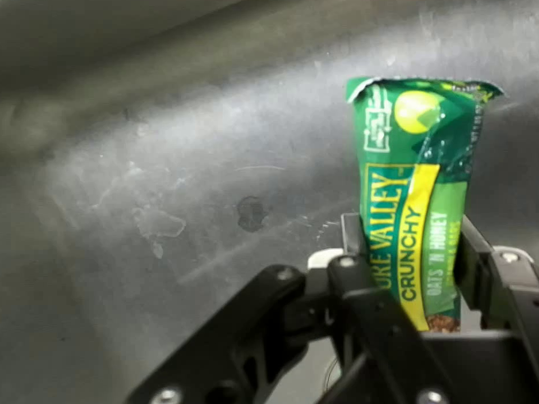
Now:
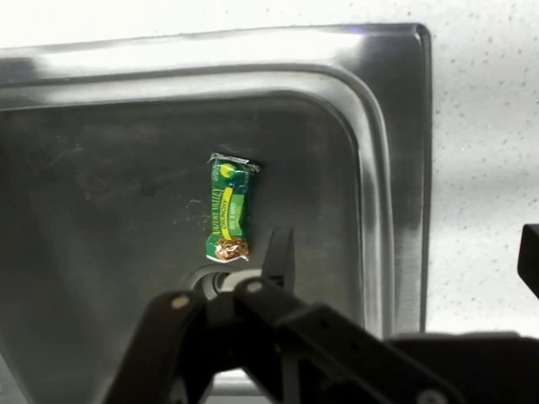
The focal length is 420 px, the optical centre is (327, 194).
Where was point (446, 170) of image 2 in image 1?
out of view
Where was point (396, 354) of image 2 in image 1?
on the gripper
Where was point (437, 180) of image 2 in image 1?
out of view
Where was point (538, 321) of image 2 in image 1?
out of view
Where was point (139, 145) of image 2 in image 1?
[228, 141]
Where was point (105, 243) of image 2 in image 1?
[195, 327]
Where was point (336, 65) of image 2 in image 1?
out of view
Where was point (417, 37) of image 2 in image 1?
out of view
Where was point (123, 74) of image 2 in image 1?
out of view
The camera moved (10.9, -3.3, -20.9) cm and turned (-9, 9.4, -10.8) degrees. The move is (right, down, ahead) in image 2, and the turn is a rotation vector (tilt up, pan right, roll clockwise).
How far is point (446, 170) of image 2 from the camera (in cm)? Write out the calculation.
In image 1: out of view, so can't triangulate
Depth by eye: about 29.5 cm
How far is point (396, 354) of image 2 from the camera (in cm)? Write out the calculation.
In image 1: it moves with the camera, so can't triangulate
Depth by eye: about 8.1 cm
